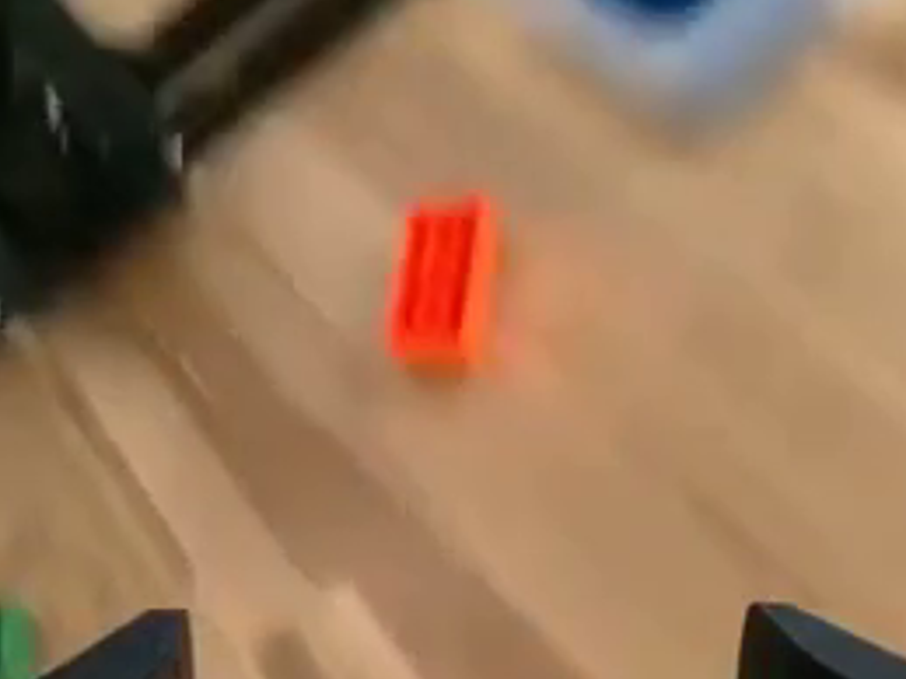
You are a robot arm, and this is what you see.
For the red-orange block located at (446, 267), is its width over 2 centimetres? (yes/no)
Yes.
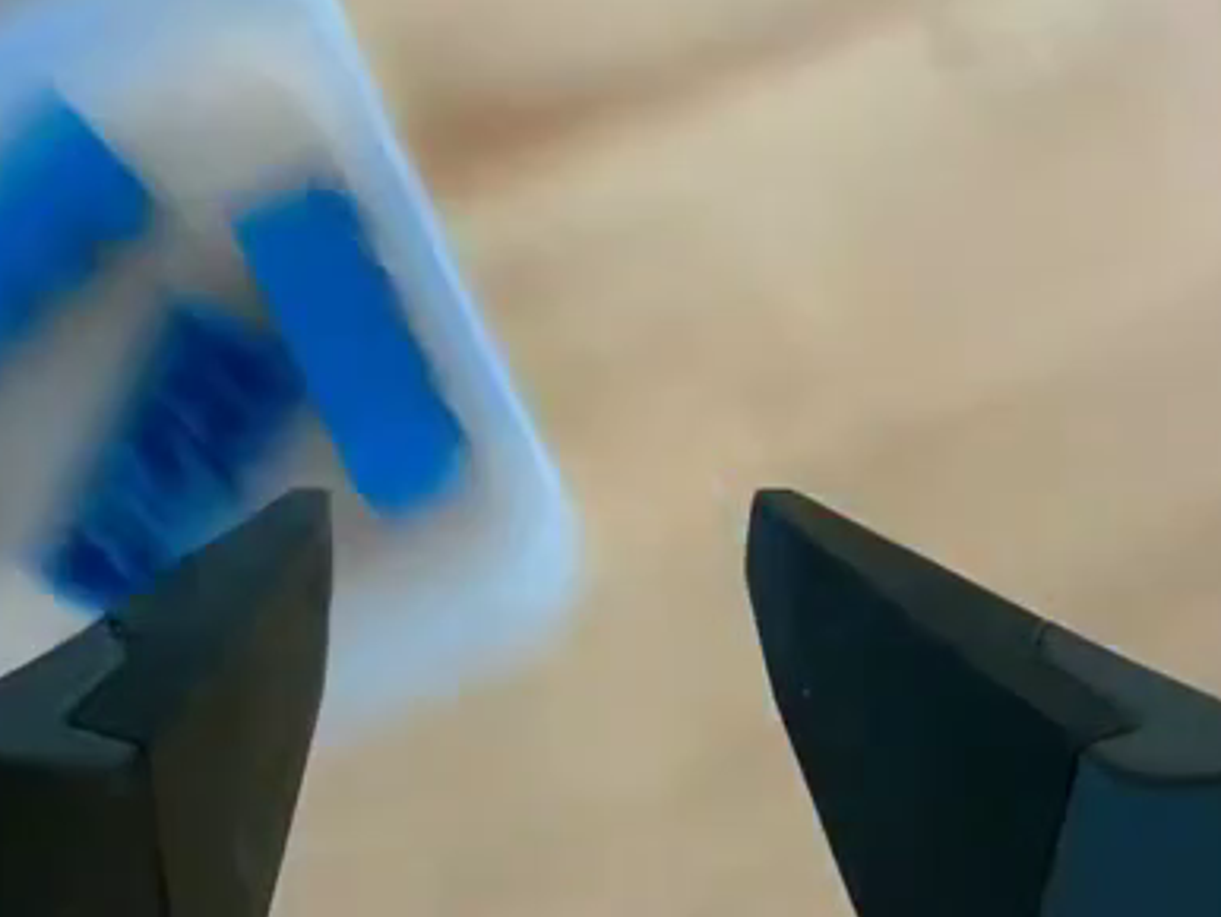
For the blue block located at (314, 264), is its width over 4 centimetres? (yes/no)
No.
